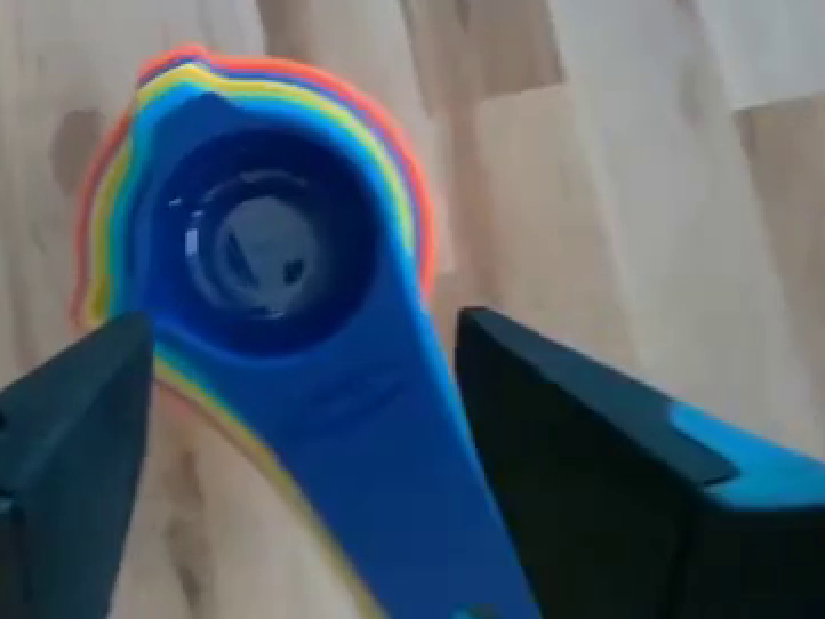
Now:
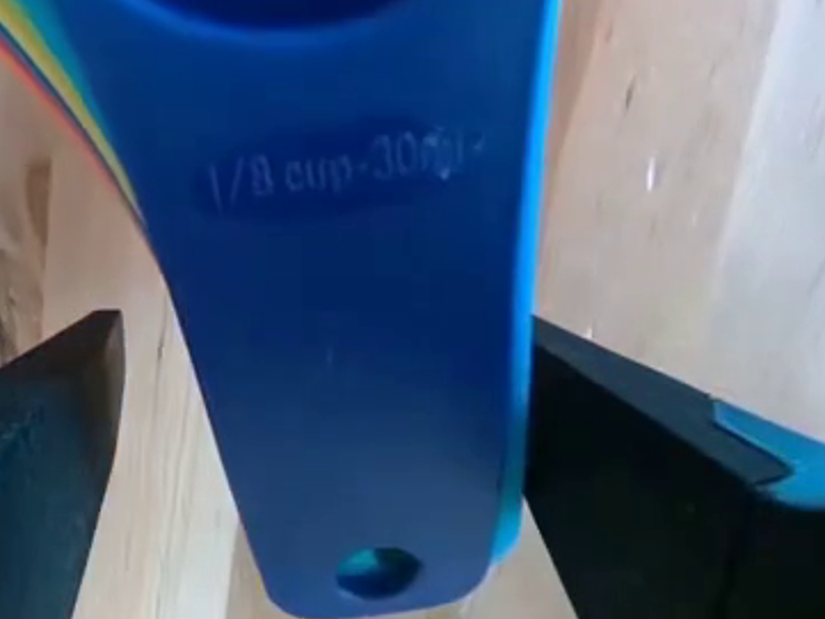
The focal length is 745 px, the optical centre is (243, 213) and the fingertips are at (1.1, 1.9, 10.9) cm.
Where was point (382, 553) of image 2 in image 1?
[473, 613]
